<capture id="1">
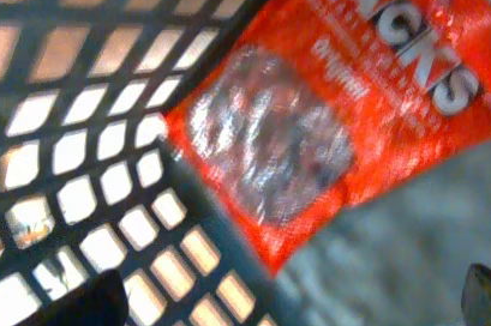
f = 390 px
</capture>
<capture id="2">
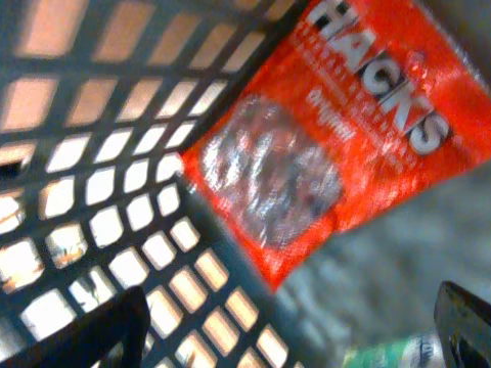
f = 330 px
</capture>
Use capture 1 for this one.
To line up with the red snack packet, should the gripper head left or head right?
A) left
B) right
B
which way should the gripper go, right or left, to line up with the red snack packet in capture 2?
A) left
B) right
B
